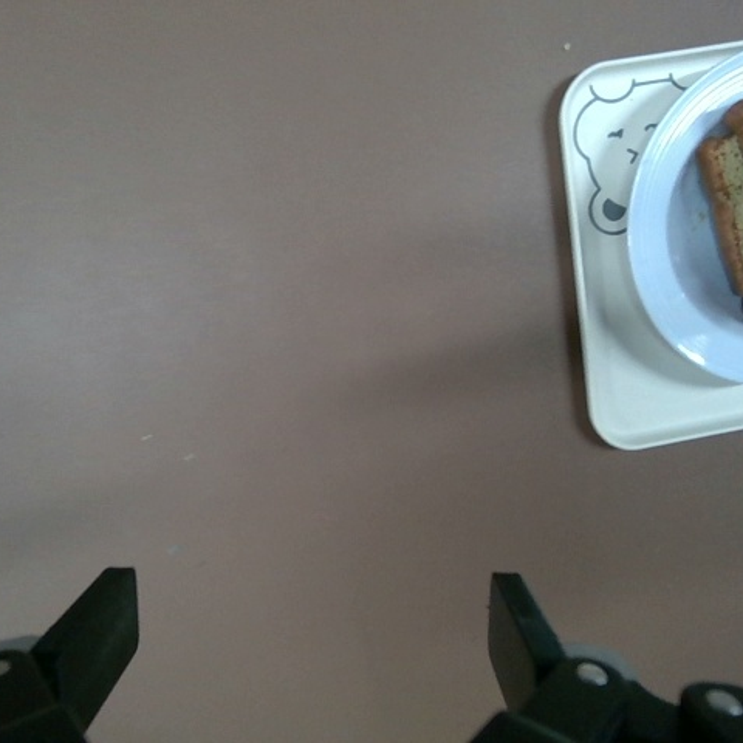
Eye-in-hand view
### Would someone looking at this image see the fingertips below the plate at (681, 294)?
Yes.

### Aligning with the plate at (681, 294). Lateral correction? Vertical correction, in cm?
23.3 centimeters to the right, 9.7 centimeters up.

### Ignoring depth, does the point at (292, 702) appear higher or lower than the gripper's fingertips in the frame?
Lower.

